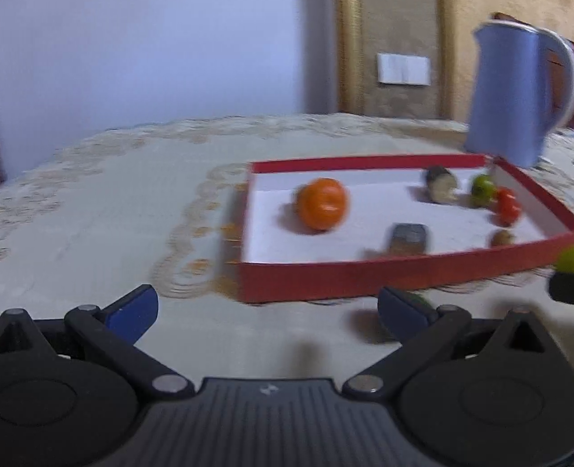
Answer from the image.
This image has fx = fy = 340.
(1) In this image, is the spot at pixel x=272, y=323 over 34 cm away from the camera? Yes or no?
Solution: No.
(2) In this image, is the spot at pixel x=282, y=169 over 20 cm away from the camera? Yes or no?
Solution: Yes.
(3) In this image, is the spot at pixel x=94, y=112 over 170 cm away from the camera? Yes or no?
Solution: No.
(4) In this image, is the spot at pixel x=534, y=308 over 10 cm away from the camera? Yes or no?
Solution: Yes.
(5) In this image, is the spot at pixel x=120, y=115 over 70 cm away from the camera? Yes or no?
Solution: Yes.
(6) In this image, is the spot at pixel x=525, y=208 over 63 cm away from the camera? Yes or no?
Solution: No.
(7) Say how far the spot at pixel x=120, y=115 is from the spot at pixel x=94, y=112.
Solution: Roughly 9.7 cm.
